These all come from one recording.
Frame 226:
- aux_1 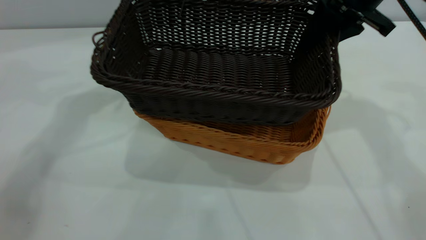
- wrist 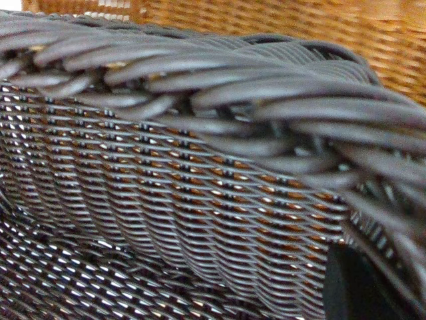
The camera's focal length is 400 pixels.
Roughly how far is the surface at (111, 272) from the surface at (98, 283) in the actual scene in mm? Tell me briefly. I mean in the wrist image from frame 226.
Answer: The distance from the surface at (111, 272) to the surface at (98, 283) is 9 mm.
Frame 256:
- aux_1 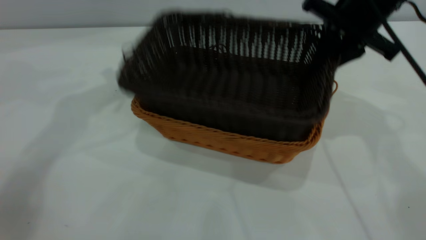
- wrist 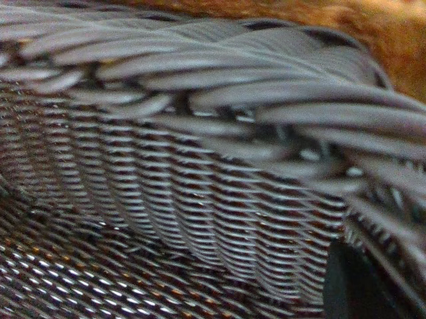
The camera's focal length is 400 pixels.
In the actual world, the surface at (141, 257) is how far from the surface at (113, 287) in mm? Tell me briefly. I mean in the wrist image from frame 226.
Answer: The straight-line distance between the surface at (141, 257) and the surface at (113, 287) is 21 mm.
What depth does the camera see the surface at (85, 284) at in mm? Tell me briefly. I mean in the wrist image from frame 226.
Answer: The surface at (85, 284) has a depth from the camera of 223 mm.
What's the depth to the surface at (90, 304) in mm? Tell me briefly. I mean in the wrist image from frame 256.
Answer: The range from the camera to the surface at (90, 304) is 242 mm.
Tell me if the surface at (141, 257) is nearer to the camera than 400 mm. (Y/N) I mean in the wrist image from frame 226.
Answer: Y
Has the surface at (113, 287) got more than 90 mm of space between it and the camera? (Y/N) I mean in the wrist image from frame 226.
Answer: Y
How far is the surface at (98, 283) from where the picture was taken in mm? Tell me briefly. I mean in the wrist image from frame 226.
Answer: The surface at (98, 283) has a depth from the camera of 224 mm.
